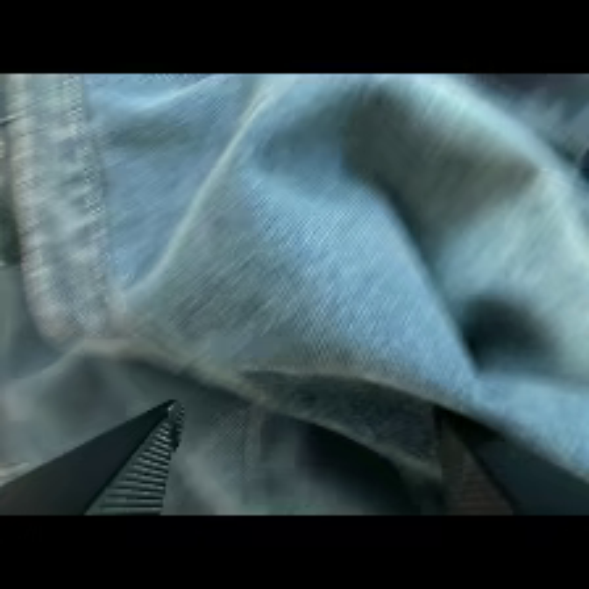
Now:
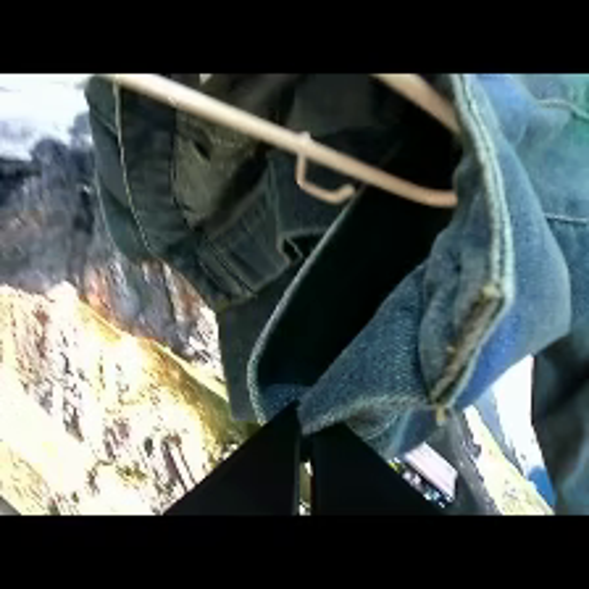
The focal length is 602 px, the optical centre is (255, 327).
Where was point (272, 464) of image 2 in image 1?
on the gripper
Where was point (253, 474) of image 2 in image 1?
on the gripper
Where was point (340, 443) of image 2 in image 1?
on the gripper
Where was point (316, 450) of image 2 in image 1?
on the gripper
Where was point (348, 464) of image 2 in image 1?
on the gripper
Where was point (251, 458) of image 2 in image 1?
on the gripper
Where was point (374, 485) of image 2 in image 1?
on the gripper
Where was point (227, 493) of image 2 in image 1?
on the gripper
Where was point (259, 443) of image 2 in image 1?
on the gripper
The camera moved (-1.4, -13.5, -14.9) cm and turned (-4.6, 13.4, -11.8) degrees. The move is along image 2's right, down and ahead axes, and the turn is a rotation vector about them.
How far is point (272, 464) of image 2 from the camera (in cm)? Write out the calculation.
In image 1: it moves with the camera, so can't triangulate
Estimated depth ≈ 12.3 cm
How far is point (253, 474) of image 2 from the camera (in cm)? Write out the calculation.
In image 1: it moves with the camera, so can't triangulate
Estimated depth ≈ 11.8 cm
